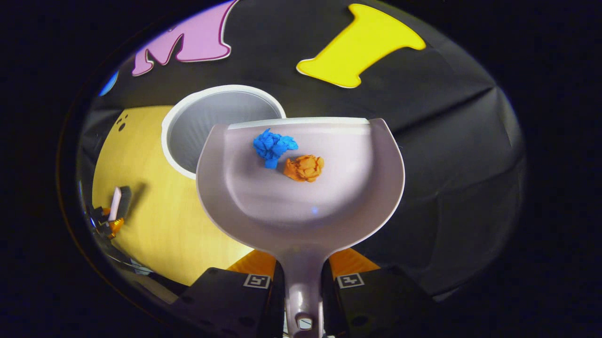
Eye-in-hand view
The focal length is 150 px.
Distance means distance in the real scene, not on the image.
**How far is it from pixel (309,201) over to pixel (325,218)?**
2.8 centimetres

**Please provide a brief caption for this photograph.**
Dustpan holding crumpled scraps

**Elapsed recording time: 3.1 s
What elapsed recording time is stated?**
The stated elapsed recording time is 3.1 seconds.

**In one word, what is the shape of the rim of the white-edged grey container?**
Round

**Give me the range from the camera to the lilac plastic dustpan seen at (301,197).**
15.9 centimetres

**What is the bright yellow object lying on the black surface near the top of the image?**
It is a cut-out shaped like the letter I.

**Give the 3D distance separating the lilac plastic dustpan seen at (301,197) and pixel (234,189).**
7.8 centimetres

